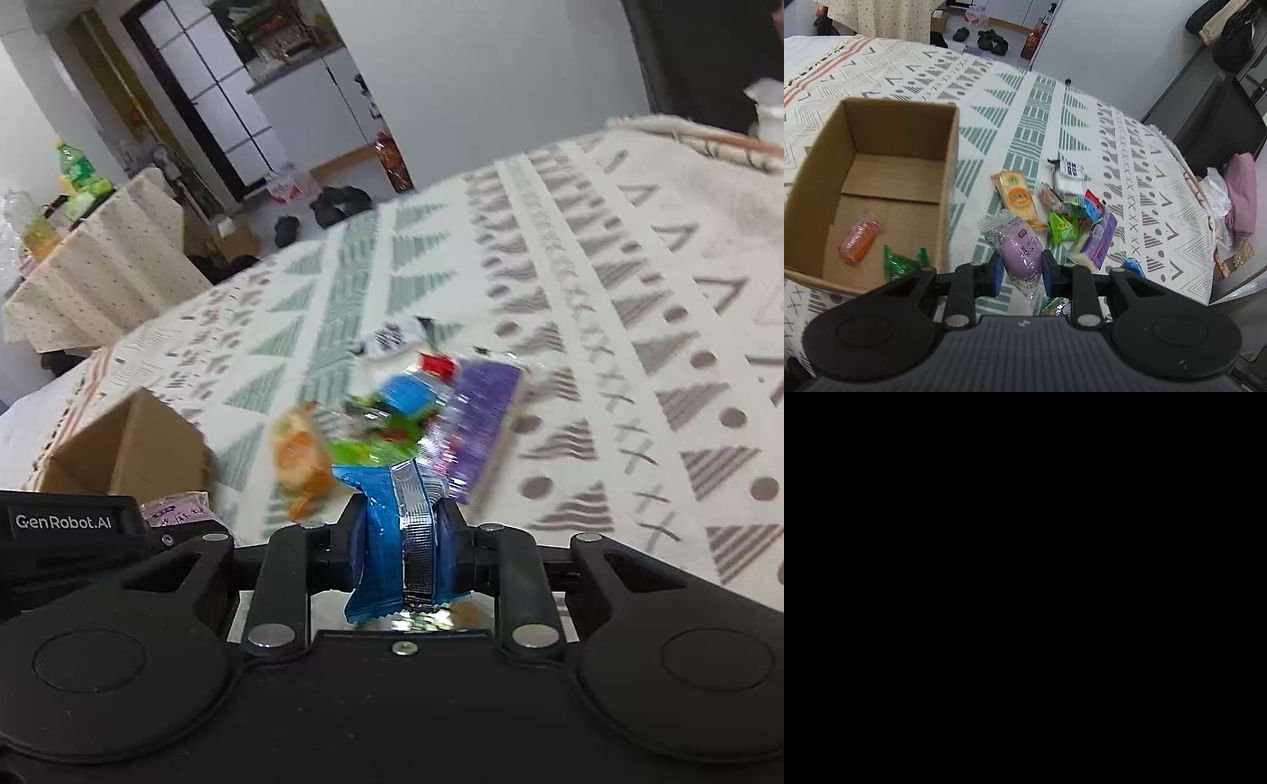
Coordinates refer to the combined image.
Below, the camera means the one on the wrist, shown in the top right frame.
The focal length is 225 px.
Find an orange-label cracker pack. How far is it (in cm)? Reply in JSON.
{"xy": [1018, 196], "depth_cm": 28.0}
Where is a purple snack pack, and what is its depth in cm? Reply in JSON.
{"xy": [1021, 247], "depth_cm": 13.3}
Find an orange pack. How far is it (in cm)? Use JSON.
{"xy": [861, 240], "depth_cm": 18.3}
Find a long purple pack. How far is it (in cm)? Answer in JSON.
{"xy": [1099, 238], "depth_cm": 27.8}
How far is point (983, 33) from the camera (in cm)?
158.0
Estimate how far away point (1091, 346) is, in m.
0.048
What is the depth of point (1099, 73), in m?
1.281
